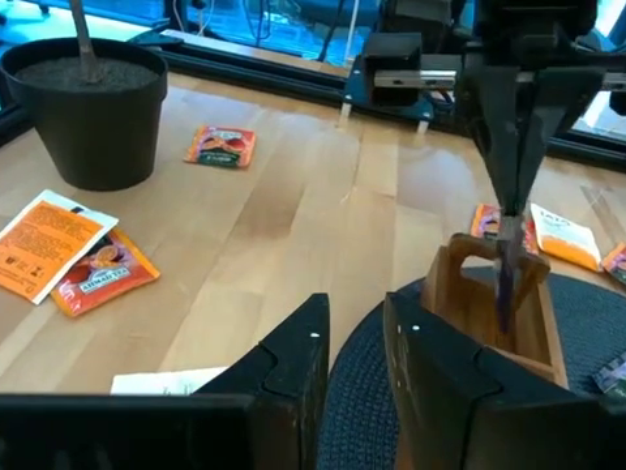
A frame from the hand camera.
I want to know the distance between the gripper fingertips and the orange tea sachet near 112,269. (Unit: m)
0.249 m
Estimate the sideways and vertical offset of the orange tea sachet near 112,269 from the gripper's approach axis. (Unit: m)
left by 0.160 m, down by 0.068 m
